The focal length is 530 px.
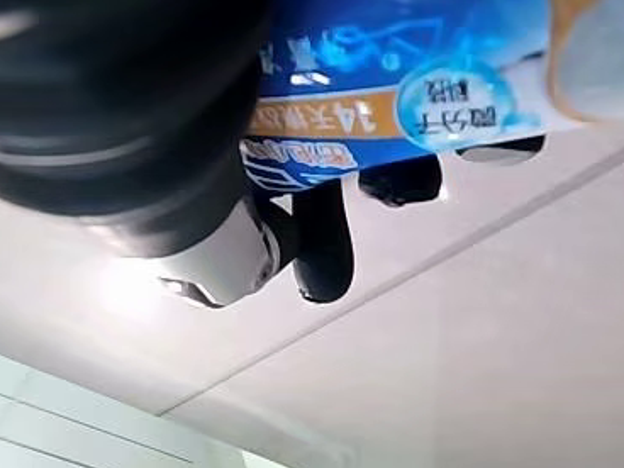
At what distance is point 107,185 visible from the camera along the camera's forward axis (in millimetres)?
79

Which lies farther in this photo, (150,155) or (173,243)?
(173,243)

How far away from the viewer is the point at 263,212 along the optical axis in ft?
0.42

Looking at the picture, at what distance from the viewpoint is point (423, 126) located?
0.373ft

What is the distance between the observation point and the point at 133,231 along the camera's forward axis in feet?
0.31

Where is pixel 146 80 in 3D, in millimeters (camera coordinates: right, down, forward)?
(-19, -18, 65)

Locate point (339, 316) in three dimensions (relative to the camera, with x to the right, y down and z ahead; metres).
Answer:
(0.048, 0.142, 0.917)

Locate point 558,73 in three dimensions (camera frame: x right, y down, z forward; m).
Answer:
(0.046, -0.030, 0.100)

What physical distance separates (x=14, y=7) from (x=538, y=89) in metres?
0.09

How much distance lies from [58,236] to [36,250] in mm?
77

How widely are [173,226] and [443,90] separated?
5.8cm

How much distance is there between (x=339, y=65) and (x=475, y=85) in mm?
27

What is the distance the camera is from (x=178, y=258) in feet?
0.37

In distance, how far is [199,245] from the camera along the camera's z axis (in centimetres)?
10.9

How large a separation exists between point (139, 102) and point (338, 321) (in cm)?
88.1

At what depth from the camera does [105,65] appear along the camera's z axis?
61 mm

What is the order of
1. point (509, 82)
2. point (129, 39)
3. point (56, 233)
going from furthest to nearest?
point (56, 233) → point (509, 82) → point (129, 39)

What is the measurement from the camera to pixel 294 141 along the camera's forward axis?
0.380ft

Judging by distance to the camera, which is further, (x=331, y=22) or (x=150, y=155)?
(x=331, y=22)

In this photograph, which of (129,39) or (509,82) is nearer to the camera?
(129,39)

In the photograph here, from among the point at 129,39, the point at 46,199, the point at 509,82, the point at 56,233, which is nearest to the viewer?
the point at 129,39

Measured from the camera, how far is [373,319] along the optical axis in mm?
905
